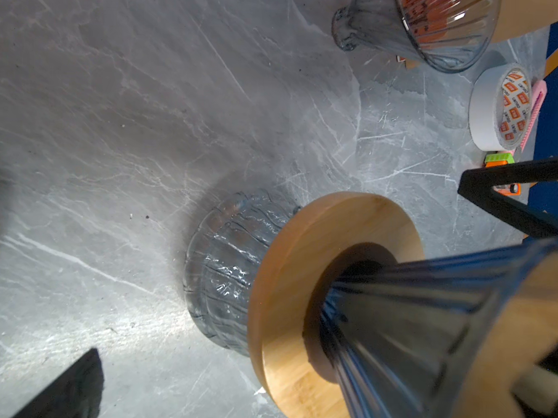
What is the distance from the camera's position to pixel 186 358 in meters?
0.204

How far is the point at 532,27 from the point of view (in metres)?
0.240

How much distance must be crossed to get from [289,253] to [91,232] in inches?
5.02

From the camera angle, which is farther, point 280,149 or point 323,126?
point 323,126

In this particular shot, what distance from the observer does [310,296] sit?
116 mm

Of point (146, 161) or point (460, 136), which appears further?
point (460, 136)

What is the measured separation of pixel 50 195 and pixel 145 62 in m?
0.093

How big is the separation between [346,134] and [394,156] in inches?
2.73

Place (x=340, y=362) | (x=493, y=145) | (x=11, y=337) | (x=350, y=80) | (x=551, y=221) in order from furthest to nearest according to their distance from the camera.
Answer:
(x=493, y=145), (x=350, y=80), (x=551, y=221), (x=11, y=337), (x=340, y=362)

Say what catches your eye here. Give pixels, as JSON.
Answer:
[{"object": "dripper", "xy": [411, 333]}, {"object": "carafe", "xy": [226, 264]}]

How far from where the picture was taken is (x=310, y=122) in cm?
24.0

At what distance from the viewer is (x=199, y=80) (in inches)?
7.26

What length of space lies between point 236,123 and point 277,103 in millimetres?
39

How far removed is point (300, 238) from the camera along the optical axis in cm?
11.0

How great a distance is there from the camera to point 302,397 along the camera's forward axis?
0.119 m

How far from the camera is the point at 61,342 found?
156mm

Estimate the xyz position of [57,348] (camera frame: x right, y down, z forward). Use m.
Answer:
(-0.134, 0.080, 0.155)

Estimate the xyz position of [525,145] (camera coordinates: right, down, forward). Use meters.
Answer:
(0.350, -0.087, 0.462)
